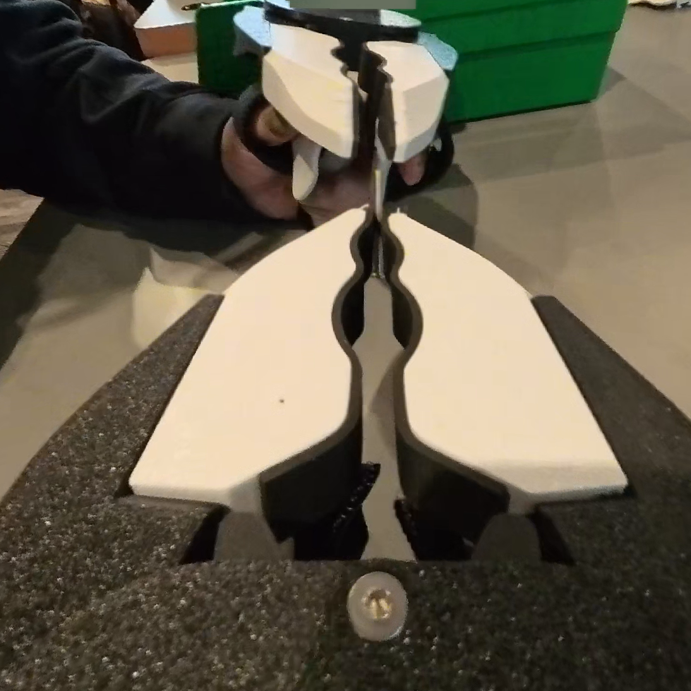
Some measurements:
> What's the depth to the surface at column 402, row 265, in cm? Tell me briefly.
The surface at column 402, row 265 lies at roughly 10.1 centimetres from the camera.
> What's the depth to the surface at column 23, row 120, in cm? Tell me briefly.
The surface at column 23, row 120 lies at roughly 29.8 centimetres from the camera.
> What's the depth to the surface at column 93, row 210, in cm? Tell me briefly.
The surface at column 93, row 210 lies at roughly 32.6 centimetres from the camera.
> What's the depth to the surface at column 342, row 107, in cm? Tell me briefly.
The surface at column 342, row 107 lies at roughly 13.6 centimetres from the camera.
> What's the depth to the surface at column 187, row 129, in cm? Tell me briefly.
The surface at column 187, row 129 lies at roughly 26.5 centimetres from the camera.
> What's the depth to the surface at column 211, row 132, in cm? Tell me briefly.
The surface at column 211, row 132 lies at roughly 25.9 centimetres from the camera.
